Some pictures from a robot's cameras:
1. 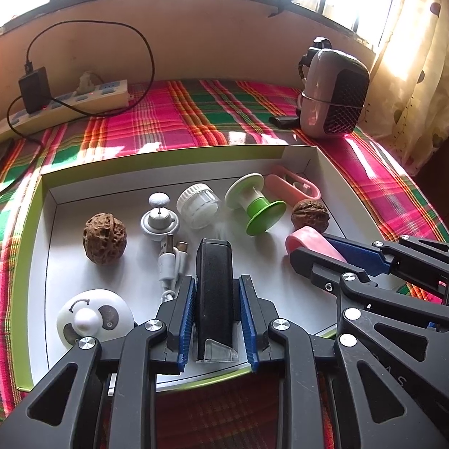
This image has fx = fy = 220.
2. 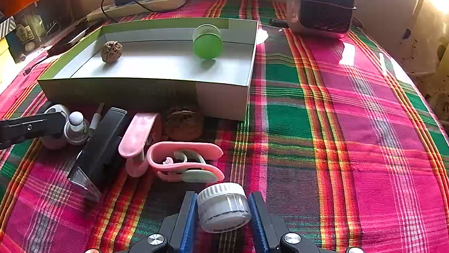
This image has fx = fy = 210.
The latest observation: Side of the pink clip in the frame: left.
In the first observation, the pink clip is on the right.
